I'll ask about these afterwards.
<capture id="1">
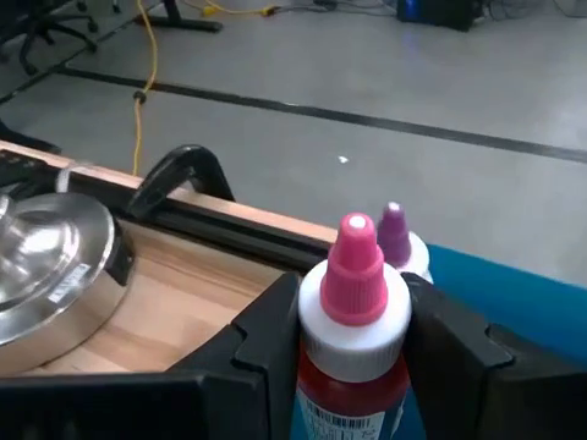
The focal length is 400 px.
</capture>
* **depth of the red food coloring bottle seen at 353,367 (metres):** 0.08
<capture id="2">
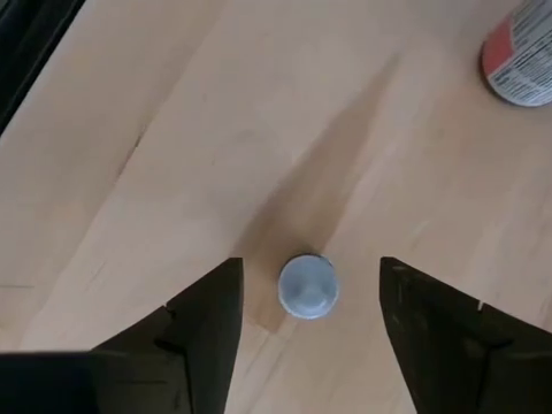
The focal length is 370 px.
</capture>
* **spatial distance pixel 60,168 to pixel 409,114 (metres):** 0.14
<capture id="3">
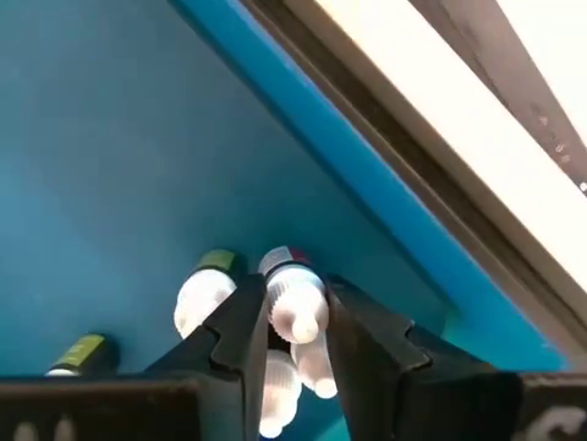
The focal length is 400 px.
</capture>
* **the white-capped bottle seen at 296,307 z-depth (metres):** 0.09
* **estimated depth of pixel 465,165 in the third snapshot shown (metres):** 0.12
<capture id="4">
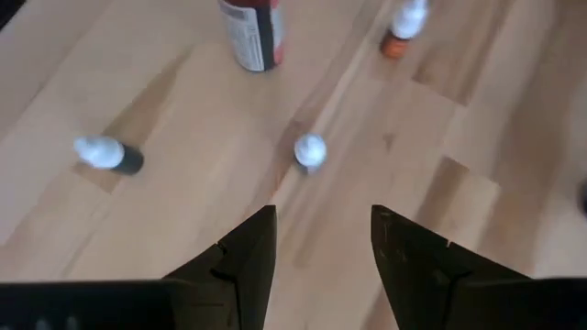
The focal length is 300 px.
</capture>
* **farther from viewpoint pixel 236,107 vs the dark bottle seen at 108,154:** pixel 236,107
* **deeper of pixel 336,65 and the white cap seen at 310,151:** pixel 336,65
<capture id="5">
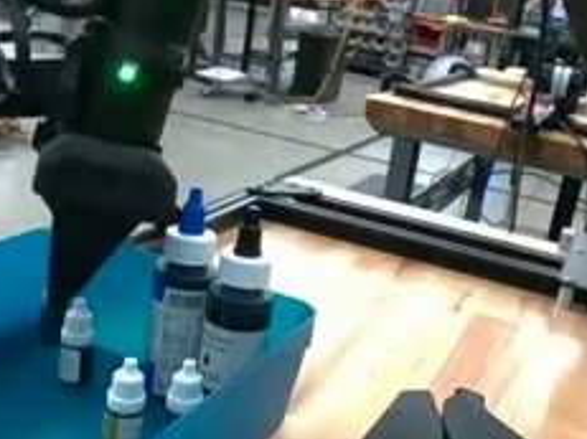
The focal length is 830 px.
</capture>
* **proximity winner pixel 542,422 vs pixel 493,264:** pixel 542,422
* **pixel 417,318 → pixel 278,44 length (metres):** 4.35
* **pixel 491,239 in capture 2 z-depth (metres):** 0.14
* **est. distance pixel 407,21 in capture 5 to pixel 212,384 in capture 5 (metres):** 4.41
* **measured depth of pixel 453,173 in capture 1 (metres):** 1.47
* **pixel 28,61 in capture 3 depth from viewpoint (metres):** 0.13
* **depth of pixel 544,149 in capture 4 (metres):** 0.21
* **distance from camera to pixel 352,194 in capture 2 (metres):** 0.14
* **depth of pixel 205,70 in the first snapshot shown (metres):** 2.32
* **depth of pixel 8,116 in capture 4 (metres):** 0.21
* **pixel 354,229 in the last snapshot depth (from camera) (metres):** 0.80
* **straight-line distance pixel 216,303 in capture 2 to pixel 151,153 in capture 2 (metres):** 0.09
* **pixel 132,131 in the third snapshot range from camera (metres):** 0.13
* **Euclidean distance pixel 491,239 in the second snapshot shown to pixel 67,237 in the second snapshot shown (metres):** 0.16
